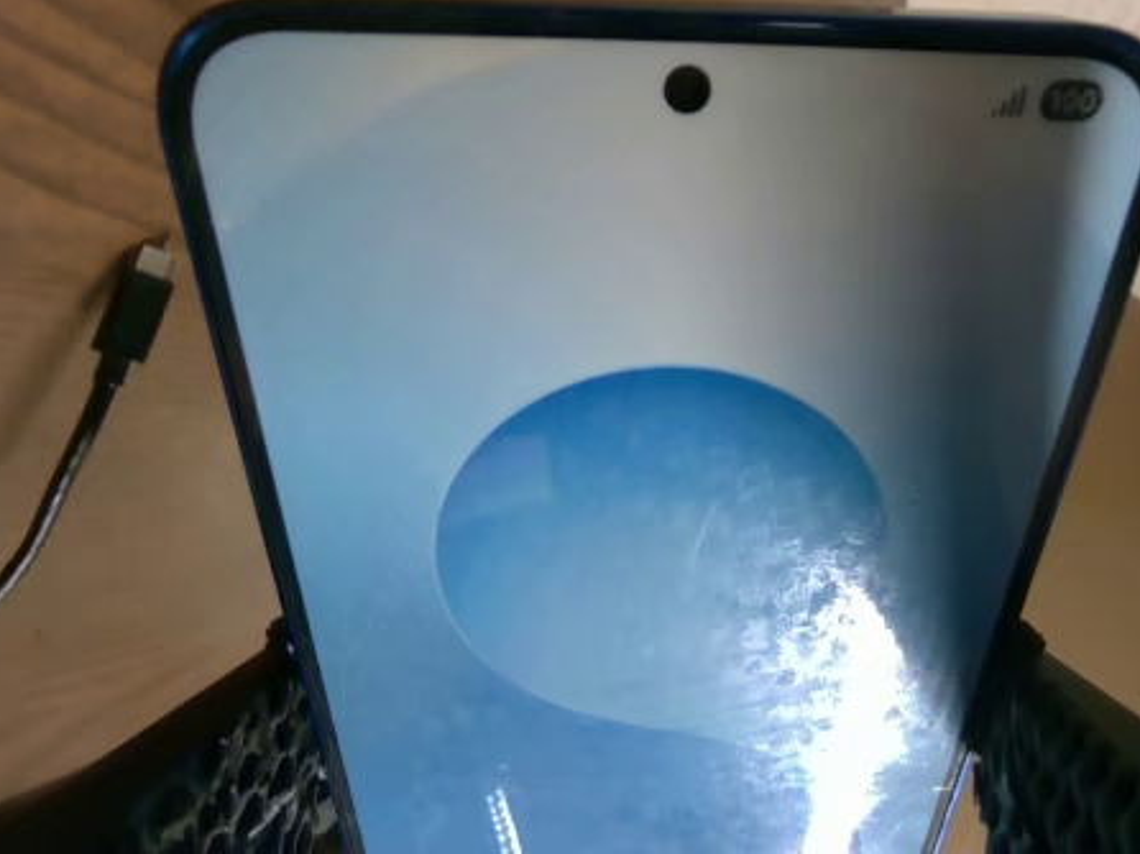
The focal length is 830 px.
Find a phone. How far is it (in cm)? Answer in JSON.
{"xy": [663, 269], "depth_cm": 6.7}
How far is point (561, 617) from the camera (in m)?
0.082
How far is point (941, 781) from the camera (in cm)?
9.3
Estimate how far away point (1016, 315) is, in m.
0.069
